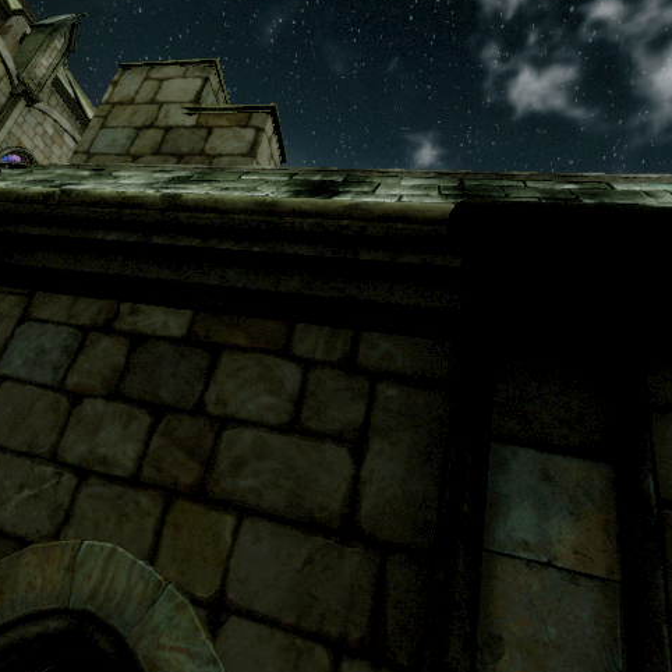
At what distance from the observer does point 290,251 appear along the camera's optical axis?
1742 millimetres

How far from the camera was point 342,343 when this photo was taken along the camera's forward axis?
173 cm

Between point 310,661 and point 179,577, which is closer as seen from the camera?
point 310,661

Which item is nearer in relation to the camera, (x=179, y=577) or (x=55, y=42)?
(x=179, y=577)

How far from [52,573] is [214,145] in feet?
13.7

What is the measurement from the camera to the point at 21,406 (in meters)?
1.77

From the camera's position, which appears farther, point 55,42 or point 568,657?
point 55,42

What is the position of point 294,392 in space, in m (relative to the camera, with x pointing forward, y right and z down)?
(1.67, -0.16, 0.21)

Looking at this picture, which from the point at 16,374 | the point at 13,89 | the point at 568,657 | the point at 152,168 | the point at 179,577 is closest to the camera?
the point at 568,657

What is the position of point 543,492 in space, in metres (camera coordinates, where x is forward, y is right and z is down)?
(1.31, 0.57, 0.44)

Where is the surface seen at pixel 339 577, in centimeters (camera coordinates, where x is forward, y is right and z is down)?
(139, 0, 75)

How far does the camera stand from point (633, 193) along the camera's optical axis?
3071mm

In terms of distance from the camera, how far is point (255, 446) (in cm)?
159

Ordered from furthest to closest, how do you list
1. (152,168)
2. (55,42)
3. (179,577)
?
(55,42) → (152,168) → (179,577)

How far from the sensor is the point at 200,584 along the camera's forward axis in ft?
4.65

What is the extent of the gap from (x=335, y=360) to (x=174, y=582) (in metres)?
0.94

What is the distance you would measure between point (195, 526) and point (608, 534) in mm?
1230

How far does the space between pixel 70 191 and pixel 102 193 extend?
0.57 ft

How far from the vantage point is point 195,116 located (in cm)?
479

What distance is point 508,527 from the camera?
128 cm

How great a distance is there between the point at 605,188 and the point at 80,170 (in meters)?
4.34

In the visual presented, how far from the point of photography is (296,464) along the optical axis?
5.09 ft

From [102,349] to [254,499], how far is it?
3.10 ft
